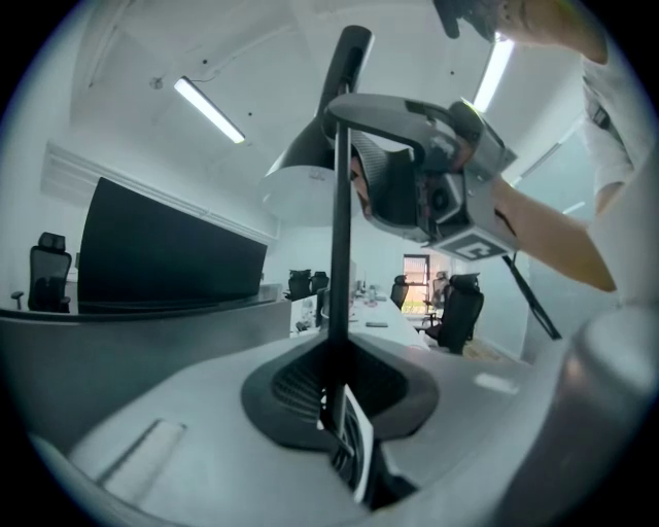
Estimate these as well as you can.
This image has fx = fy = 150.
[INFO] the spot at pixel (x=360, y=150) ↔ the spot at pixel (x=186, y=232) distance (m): 0.45
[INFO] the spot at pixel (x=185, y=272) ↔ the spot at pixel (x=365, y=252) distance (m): 4.15
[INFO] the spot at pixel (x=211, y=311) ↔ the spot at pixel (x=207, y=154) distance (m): 3.74
